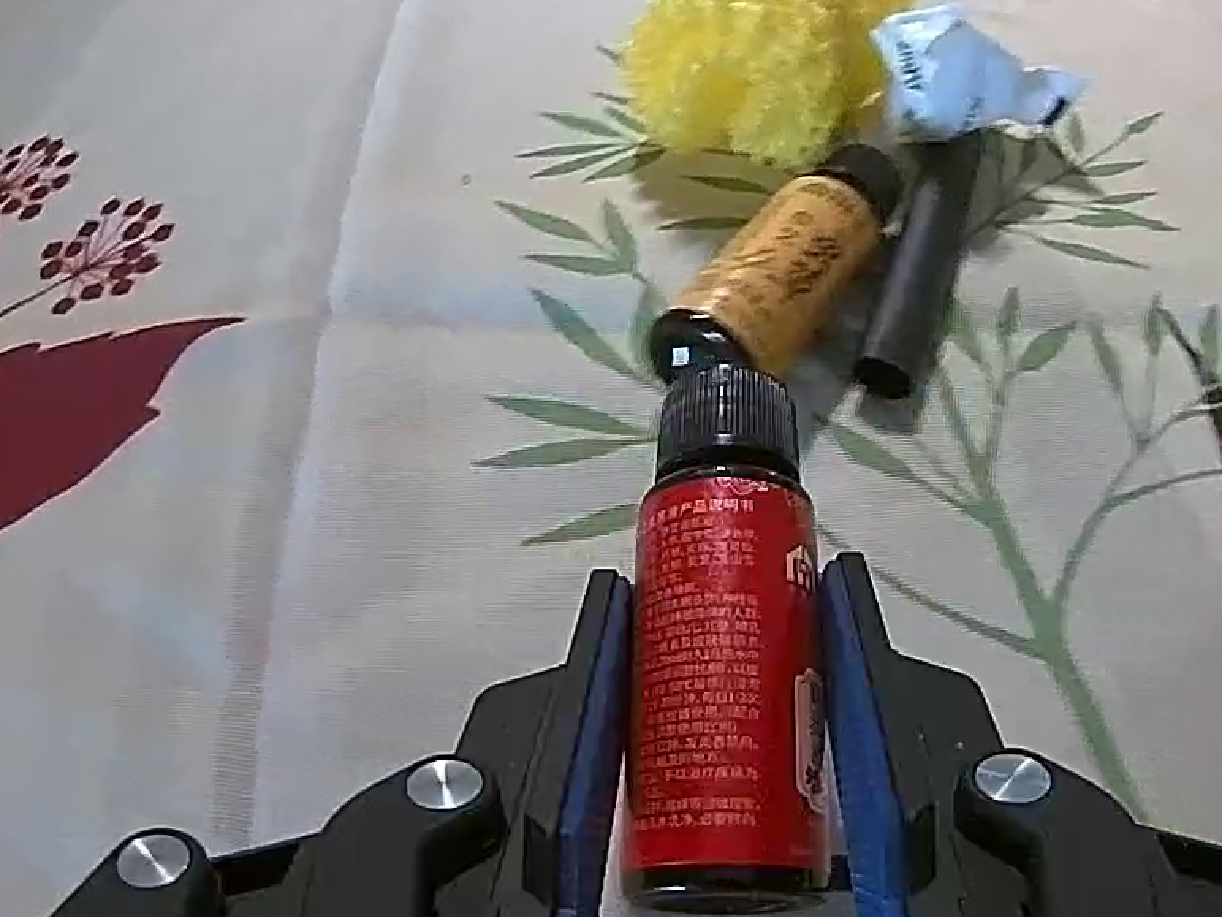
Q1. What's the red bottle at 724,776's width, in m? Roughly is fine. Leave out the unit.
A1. 0.02

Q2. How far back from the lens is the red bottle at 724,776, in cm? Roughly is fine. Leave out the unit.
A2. 10

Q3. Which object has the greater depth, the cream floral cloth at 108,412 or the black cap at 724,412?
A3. cream floral cloth

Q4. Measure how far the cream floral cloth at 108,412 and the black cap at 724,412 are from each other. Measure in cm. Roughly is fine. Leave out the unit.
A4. 14

